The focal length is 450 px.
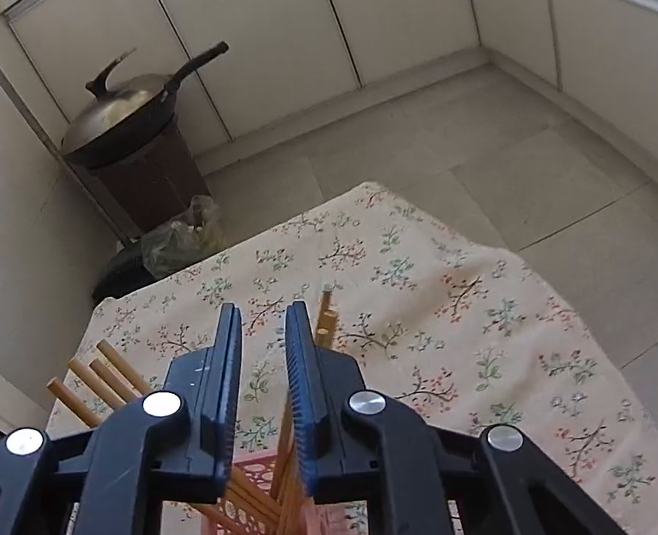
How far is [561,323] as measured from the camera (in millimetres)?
375

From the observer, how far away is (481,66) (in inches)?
48.82

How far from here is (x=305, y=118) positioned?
1.240 meters

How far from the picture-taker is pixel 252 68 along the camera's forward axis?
1.093 meters

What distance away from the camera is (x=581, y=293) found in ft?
2.192

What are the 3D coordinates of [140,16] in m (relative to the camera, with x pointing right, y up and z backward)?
(-0.458, 0.623, -0.912)

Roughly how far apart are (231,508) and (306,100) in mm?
1122

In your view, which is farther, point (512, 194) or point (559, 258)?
point (512, 194)

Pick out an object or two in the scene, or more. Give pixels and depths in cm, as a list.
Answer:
- pink holder (269, 531): 27.2 cm

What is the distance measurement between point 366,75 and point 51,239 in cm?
93.9

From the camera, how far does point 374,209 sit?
555 mm

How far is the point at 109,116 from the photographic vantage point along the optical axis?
817 mm

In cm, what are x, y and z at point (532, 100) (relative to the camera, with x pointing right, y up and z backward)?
(56.4, 42.3, -105.7)

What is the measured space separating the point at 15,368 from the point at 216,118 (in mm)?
846

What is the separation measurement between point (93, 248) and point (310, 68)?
2.472ft

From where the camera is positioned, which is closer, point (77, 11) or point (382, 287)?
point (382, 287)

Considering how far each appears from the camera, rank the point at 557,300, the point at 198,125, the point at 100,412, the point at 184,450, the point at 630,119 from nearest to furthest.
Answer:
the point at 184,450, the point at 557,300, the point at 100,412, the point at 630,119, the point at 198,125

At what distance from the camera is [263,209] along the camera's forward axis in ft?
3.646
